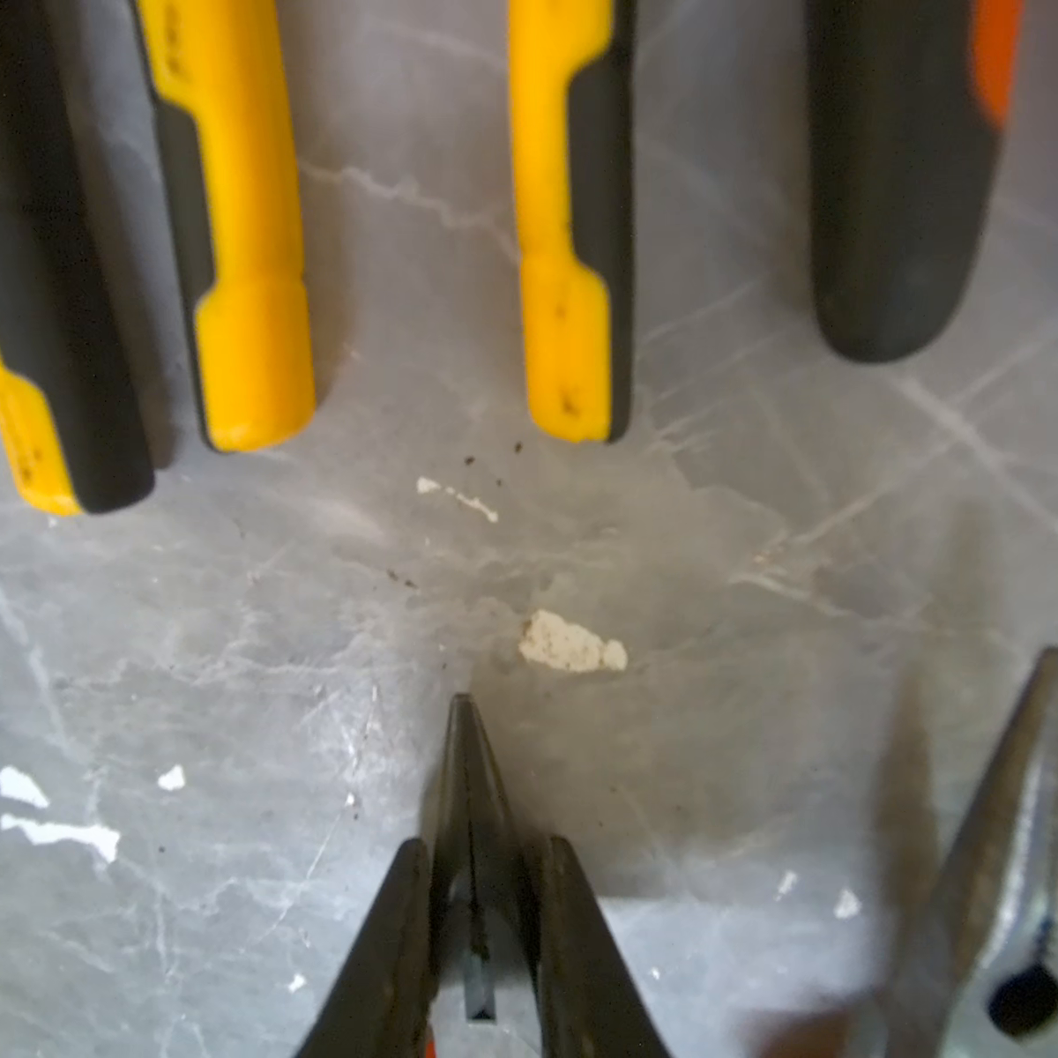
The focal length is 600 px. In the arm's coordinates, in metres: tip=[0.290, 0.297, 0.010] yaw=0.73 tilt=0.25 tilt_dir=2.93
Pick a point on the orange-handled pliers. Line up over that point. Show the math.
Orange-handled pliers: at (465, 760)
Going straight down, the gripper lands at: (474, 871)
Error right in the picture ≈ -0.001 m
Error up in the picture ≈ 0.021 m
Picture right, in the arm's axes = (cos(yaw), sin(yaw)) = (cos(0.73), sin(0.73)) = (0.745, 0.667)
Picture up, in the arm's axes = (-sin(yaw), cos(yaw)) = (-0.667, 0.745)
Move = error right * picture right + error up * picture up = -0.001 * (0.745, 0.667) + 0.021 * (-0.667, 0.745) = (-0.015, 0.015) m
Target = tip + move = (0.290, 0.297) + (-0.015, 0.015) = (0.275, 0.312) m
Length of the move = sqrt((-0.015)^2 + 0.015^2) = 0.021 m
Lined up already (within 0.02 m)? 0.021 >= 0.02, so no
